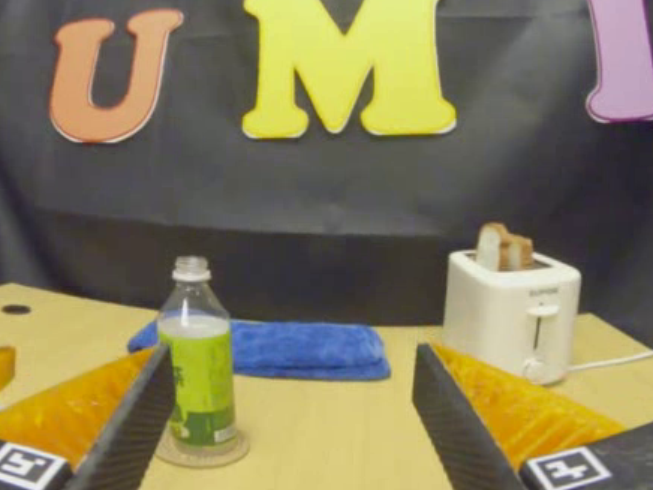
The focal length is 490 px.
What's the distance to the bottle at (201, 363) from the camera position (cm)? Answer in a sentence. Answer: Relative to the camera, the bottle at (201, 363) sits at a depth of 39.2 centimetres.
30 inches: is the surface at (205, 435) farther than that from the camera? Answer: No
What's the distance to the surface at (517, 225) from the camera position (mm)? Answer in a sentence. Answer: The camera is separated from the surface at (517, 225) by 729 millimetres.
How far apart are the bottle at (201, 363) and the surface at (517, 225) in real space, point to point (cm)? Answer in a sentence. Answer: Taking depth into account, the bottle at (201, 363) and the surface at (517, 225) are 54.7 centimetres apart.
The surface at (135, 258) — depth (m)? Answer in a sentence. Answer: The distance between the lens and the surface at (135, 258) is 0.943 metres.
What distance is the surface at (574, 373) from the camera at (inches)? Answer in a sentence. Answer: In camera coordinates, the surface at (574, 373) has a depth of 21.8 inches.
